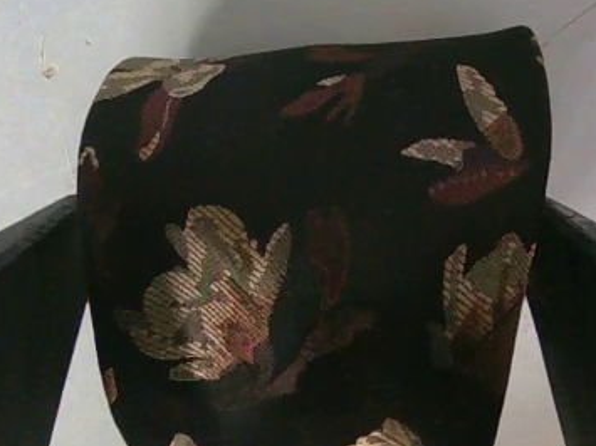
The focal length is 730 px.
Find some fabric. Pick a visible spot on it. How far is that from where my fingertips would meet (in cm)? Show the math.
Where the fingertips would meet: at (303, 210), depth: about 14.9 cm
Fabric: at (313, 180), depth: about 10.6 cm
Ahead = object depth - fingertip depth = 10.6 - 14.9 = -4.3 cm
Right of the fingertips: about 0.2 cm
Down from the fingertips: about -1.0 cm
Distance = sqrt(ahead^2 + right^2 + down^2) = sqrt((-4.3)^2 + 0.2^2 + (-1.0)^2) = 4.4 cm
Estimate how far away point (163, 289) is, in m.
0.109
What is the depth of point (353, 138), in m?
0.107
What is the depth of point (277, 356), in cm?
10.8
